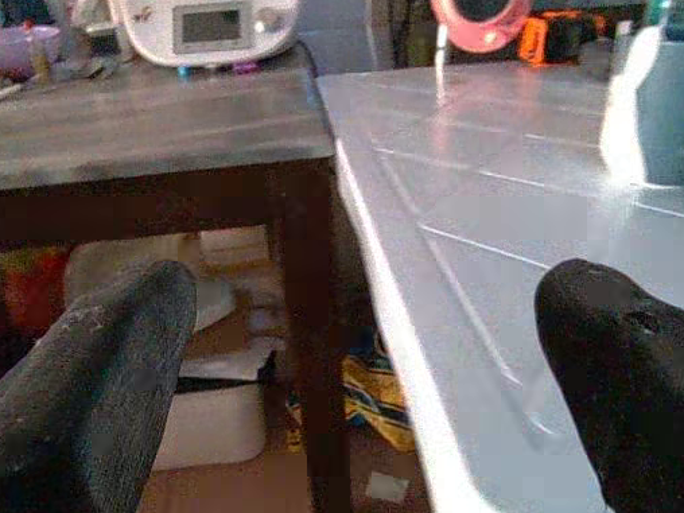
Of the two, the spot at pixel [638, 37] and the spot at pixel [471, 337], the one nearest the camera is the spot at pixel [471, 337].
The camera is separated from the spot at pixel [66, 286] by 101.0 cm.
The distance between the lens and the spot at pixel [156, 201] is 50.6 cm.
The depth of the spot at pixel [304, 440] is 72.0 cm.
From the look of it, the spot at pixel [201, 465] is 98.0 cm from the camera.
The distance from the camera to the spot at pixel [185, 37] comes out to 78.7 cm.
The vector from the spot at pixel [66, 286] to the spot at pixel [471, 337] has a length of 96.8 cm.
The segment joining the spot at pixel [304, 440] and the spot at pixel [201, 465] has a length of 36.0 cm.
